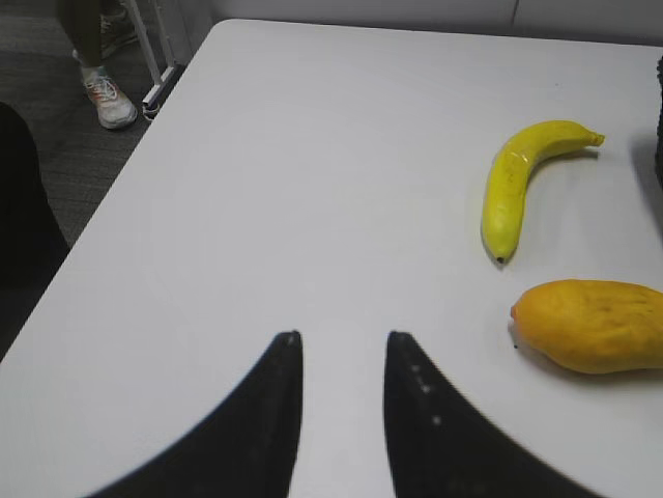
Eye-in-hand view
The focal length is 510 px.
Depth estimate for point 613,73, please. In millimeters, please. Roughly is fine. 527 mm.
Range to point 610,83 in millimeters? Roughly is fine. 517 mm.
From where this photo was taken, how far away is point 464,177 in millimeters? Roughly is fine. 441 mm.
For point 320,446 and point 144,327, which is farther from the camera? Point 144,327.
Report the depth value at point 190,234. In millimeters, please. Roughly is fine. 421 mm.
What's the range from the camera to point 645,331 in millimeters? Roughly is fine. 294 mm.
